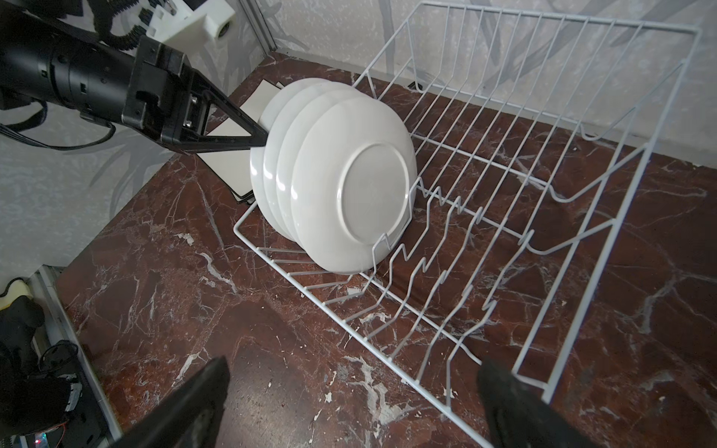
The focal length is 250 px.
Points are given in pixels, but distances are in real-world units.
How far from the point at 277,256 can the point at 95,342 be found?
34.8cm

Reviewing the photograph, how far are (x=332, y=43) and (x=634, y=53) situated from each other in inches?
20.57

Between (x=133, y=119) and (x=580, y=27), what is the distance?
0.508 m

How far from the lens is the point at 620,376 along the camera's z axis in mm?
258

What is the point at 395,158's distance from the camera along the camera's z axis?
0.302 metres

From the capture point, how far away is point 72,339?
44.3cm

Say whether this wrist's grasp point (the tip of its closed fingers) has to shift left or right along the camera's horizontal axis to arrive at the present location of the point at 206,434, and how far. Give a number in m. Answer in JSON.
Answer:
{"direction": "left", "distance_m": 0.045}

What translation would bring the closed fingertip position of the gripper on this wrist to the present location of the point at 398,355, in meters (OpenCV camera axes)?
(0.062, 0.101, 0.219)

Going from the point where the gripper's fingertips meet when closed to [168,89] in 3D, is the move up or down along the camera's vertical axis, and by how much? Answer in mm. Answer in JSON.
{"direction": "up", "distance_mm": 154}

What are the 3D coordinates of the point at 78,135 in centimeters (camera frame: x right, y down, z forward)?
(-54.7, -17.3, 50.9)

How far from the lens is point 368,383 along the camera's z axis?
0.309m

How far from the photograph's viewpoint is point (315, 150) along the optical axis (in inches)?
9.65

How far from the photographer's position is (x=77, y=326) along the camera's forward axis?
454 millimetres

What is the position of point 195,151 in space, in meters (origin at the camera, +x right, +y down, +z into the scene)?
(-0.147, -0.066, 0.241)

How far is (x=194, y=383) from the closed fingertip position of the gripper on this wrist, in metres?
0.050

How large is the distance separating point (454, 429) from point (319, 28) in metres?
0.724

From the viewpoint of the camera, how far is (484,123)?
42.2cm

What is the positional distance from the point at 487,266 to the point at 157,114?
0.384 metres

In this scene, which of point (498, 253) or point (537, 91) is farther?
point (537, 91)

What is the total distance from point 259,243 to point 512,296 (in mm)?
376

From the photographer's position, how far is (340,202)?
0.846 feet

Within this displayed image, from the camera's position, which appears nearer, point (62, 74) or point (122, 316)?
point (62, 74)

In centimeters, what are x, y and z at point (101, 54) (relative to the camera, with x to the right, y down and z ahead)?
(-19.7, -12.8, 20.0)

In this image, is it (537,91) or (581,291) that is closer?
(581,291)

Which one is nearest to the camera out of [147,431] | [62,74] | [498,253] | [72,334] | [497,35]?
[147,431]

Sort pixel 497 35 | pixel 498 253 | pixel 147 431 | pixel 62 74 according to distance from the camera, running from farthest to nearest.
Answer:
pixel 497 35 → pixel 498 253 → pixel 62 74 → pixel 147 431

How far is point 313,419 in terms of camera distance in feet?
1.010
